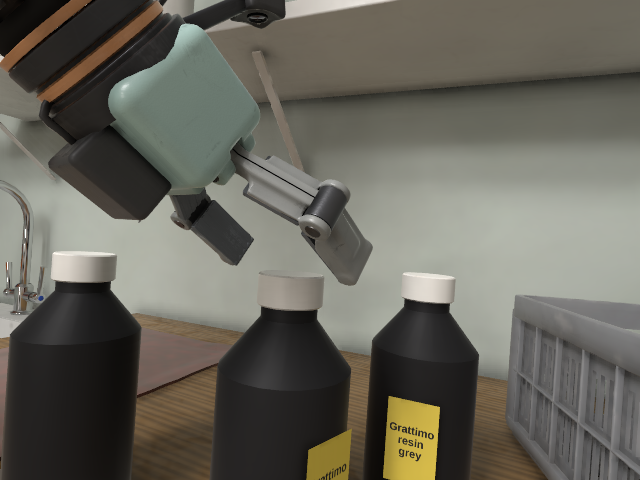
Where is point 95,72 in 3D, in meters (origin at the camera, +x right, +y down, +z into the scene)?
(-0.079, -0.059, 0.135)

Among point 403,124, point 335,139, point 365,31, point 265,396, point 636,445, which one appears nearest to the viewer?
point 265,396

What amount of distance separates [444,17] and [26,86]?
50.3 cm

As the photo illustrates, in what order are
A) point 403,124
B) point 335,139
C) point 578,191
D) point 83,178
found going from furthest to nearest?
point 335,139, point 403,124, point 578,191, point 83,178

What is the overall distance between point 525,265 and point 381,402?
1.588 ft

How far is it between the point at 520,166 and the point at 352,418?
50.3cm

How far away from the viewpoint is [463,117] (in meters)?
0.70

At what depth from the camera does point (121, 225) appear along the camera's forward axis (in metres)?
1.01

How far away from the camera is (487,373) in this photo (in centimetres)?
67.3

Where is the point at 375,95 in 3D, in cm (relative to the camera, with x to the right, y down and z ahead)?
(11.1, -28.9, 76.2)

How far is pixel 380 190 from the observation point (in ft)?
2.47

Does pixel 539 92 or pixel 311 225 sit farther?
pixel 539 92

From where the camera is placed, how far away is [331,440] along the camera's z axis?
0.21m

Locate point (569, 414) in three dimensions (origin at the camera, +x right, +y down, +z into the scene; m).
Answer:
(0.219, 0.153, 0.334)

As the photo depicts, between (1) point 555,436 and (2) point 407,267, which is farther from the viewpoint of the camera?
(2) point 407,267

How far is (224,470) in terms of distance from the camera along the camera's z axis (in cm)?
21.1

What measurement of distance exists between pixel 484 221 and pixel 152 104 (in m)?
0.65

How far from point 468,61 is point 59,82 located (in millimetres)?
618

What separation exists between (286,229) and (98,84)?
69.6 cm

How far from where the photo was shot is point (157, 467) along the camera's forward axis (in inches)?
13.86

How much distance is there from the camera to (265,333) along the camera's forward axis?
222 millimetres

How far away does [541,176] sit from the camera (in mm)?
649
